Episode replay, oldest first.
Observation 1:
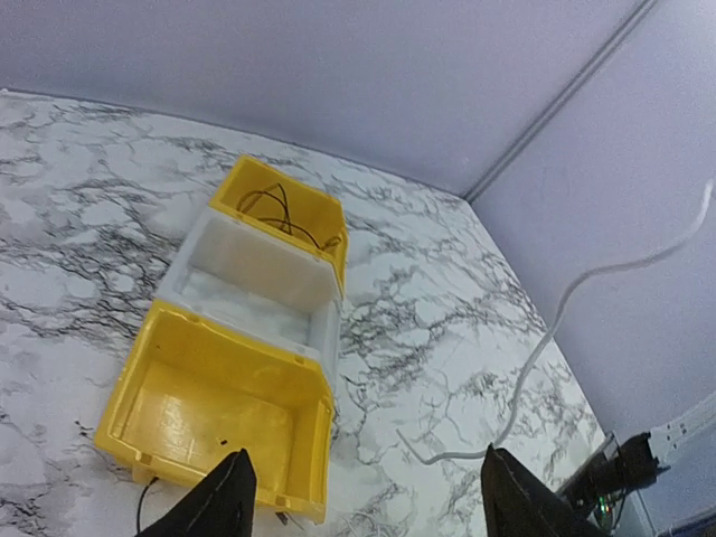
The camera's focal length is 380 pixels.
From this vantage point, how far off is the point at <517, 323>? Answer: roughly 71.1 centimeters
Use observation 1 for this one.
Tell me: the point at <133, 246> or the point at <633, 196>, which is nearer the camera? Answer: the point at <133, 246>
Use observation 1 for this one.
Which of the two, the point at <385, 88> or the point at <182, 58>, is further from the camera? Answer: the point at <385, 88>
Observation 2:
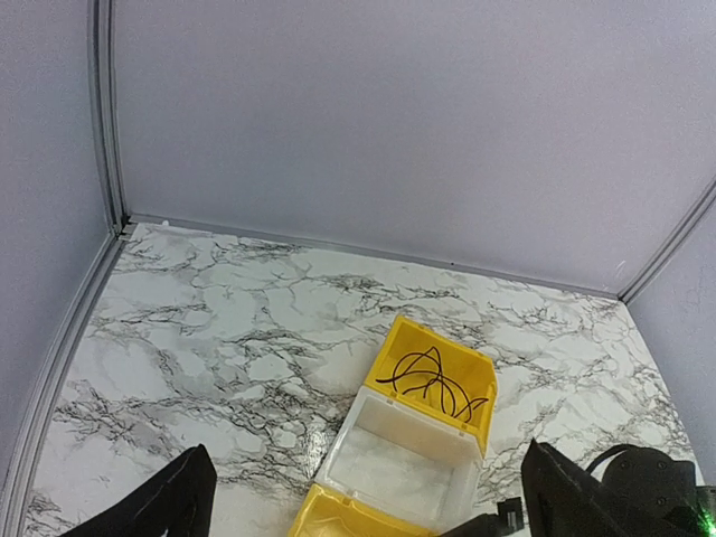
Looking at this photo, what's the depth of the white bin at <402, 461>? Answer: roughly 41.9 centimeters
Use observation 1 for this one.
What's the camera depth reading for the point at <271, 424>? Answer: roughly 31.8 centimeters
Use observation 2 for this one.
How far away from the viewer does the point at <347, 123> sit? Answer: roughly 52.3 centimeters
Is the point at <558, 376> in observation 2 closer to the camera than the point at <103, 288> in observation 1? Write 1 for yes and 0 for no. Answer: 0
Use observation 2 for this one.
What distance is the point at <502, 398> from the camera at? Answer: roughly 52.4 centimeters
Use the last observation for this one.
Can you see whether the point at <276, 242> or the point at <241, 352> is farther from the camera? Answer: the point at <276, 242>
